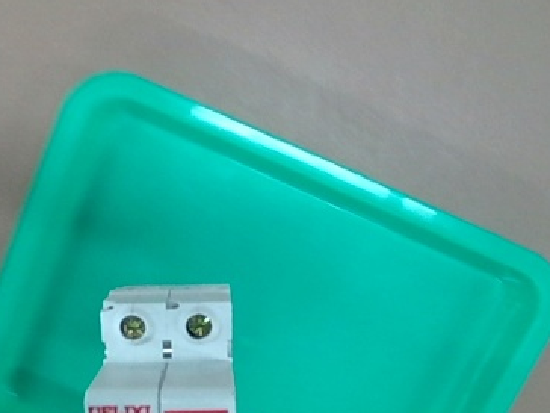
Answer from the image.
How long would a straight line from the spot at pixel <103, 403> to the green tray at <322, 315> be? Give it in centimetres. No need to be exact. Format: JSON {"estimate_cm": 27}
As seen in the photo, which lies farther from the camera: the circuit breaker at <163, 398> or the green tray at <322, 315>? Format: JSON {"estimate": "green tray"}
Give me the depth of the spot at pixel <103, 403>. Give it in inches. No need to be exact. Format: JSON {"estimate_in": 5}
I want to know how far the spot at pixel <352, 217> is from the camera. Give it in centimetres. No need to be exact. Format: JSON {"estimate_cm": 39}
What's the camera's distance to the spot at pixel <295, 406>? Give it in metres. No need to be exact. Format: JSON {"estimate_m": 0.40}
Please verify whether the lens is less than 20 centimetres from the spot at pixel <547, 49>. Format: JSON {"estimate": false}
